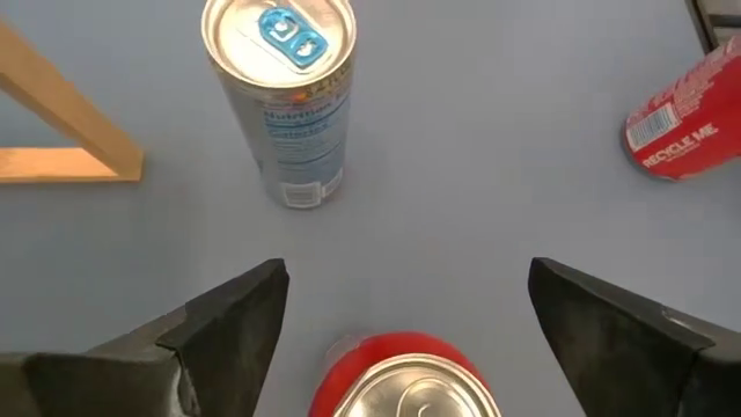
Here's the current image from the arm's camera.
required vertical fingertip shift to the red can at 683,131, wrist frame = 22 mm up.
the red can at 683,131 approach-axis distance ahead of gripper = 151 mm.
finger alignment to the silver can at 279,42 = 43 mm to the left and 67 mm up.
